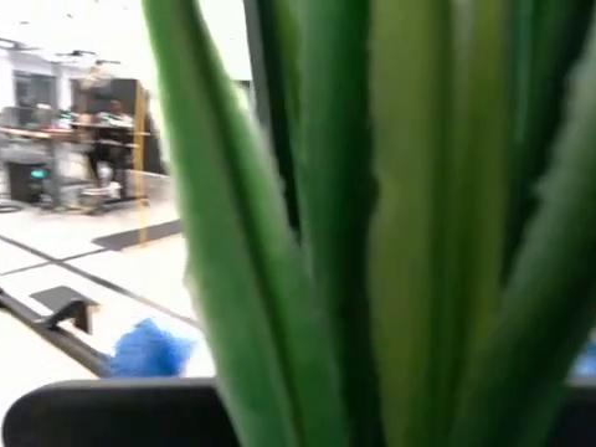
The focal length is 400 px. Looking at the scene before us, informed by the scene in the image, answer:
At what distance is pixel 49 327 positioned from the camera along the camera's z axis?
0.560m

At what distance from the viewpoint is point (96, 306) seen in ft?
8.412

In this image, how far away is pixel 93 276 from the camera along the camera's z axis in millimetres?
2966

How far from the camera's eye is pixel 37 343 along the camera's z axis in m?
0.532

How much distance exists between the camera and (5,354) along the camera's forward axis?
499mm

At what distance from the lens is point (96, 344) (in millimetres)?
540

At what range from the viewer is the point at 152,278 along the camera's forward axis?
10.013ft

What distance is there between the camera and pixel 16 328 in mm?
561
